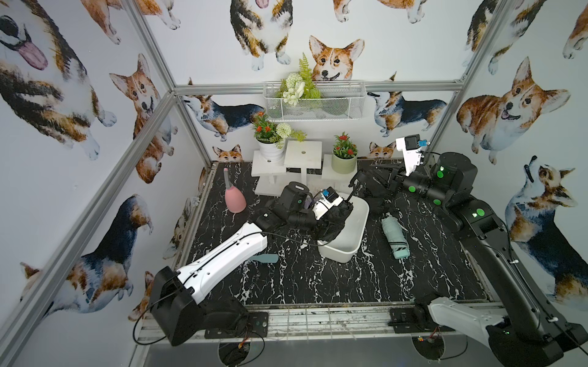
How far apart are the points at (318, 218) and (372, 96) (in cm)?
65.9
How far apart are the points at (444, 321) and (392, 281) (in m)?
0.242
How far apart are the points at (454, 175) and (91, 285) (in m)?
0.887
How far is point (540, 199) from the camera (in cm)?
67.5
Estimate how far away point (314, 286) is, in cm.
83.4
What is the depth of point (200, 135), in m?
1.128
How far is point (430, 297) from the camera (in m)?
0.677
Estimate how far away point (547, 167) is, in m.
0.651
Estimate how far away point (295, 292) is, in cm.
82.0
